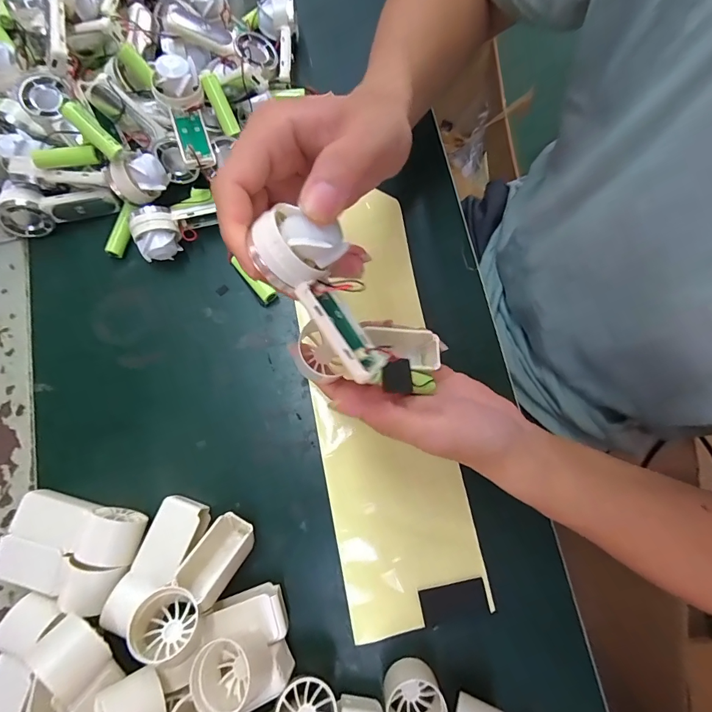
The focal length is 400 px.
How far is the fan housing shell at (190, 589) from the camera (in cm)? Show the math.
Edges: (237, 515), (139, 662)
Real size ~ 12.4 cm
Size in pixels = sqrt((237 - 139)**2 + (662 - 515)**2) = 177 px
Distance = focal length * real size / size in pixels = 400 * 12.4 / 177 = 28.0 cm
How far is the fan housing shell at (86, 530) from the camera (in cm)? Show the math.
Edges: (14, 515), (139, 545)
Real size ~ 9.6 cm
Size in pixels = sqrt((139 - 14)**2 + (545 - 515)**2) = 129 px
Distance = focal length * real size / size in pixels = 400 * 9.6 / 129 = 29.8 cm
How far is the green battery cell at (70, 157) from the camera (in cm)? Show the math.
Edges: (32, 161), (97, 155)
Real size ~ 5.4 cm
Size in pixels = sqrt((97 - 32)**2 + (161 - 155)**2) = 65 px
Distance = focal length * real size / size in pixels = 400 * 5.4 / 65 = 33.2 cm
